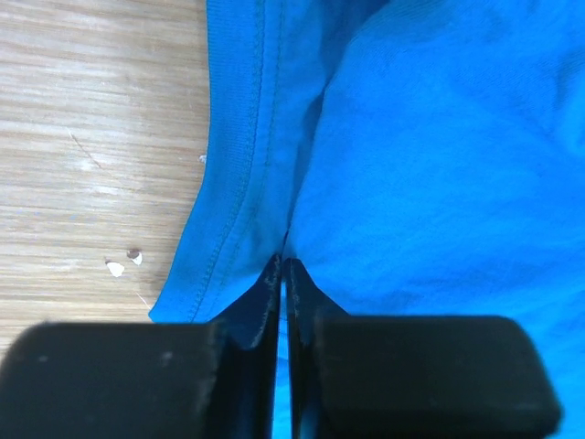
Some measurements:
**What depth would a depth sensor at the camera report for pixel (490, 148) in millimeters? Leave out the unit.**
131

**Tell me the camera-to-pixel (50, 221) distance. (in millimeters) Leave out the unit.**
130

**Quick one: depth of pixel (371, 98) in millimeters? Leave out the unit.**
116

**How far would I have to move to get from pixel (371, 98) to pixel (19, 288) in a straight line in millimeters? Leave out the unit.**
154

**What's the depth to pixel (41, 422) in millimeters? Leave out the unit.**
28

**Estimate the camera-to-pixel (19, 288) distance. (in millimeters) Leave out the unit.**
144

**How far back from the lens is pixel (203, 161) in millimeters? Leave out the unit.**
125

